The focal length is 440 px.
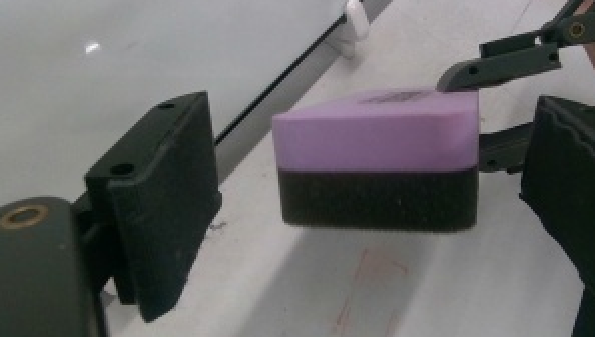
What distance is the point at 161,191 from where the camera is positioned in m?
0.083

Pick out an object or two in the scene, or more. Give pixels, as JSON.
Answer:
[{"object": "eraser", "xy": [379, 157]}]

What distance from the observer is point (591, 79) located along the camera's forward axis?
0.301 m

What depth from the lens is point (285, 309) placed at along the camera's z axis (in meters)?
0.189

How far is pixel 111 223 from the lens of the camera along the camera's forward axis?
0.259 ft

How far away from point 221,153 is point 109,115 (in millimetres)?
71

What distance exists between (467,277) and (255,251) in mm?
108

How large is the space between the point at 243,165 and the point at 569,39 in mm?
148

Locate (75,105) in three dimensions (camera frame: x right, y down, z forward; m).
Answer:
(-0.068, -0.019, 0.140)

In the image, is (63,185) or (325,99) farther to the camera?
(325,99)

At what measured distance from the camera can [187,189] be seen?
0.094m

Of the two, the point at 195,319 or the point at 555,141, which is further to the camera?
the point at 195,319

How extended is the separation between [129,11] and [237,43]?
0.047 metres

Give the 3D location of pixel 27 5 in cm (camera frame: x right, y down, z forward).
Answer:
(-7.3, -4.5, 12.5)

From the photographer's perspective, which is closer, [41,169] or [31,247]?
[31,247]

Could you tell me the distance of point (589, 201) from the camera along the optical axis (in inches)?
3.01

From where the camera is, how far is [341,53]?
25.4 cm

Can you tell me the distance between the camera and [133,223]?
7.6 centimetres
